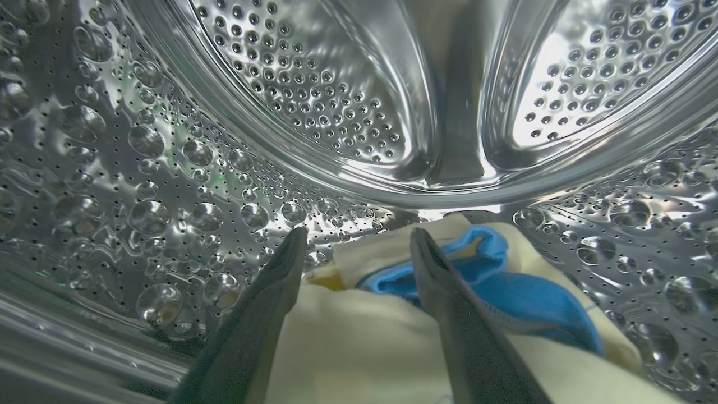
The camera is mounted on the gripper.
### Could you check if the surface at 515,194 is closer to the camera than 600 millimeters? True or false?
true

